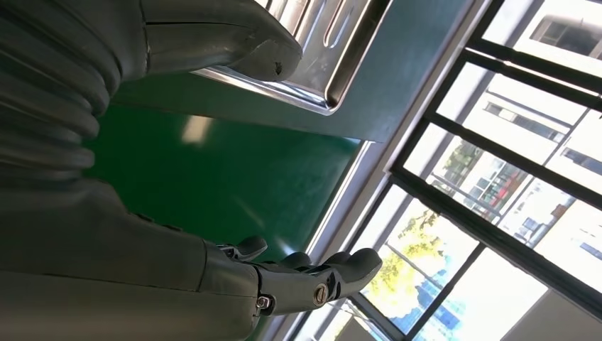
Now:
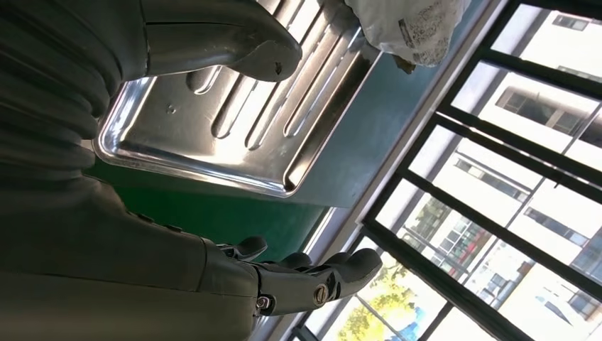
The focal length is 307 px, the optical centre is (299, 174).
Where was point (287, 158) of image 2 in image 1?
[328, 72]
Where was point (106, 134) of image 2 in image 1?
hidden
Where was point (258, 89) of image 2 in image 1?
out of view
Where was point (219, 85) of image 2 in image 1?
out of view
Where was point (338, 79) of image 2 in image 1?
out of view
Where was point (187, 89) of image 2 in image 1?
out of view
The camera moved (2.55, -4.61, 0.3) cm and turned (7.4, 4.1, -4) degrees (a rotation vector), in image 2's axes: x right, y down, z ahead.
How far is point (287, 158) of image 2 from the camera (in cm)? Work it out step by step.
Match in image 1: (328, 72)
Lens distortion: small
Corrected for the turn = (328, 72) rotated by (-7.4, -4.1, 4) degrees = (311, 116)
Disparity in y = 116 − 158 = -42 px
Pixels from centre = 116 − 174 = -58 px
Depth = (focal length × move down − pixels from centre × move ahead) ÷ disparity = (307 × (-4.61) − (-58) × 0.3) ÷ (-42) = (-1415.27 − (-17.4)) ÷ (-42) = -1397.87 ÷ (-42) = 33.3 cm
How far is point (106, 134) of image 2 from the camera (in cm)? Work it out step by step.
Match in image 1: hidden, so can't triangulate
Depth ≈ 18.0 cm
